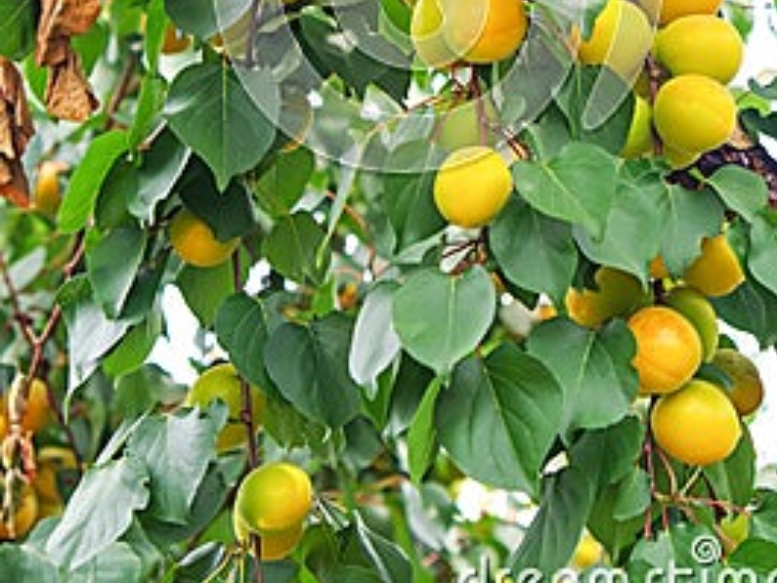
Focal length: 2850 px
Question: Exceeds 0.52 feet in width: the green leaf at (499, 417)? Write 1 for yes and 0 for no.
Answer: 0

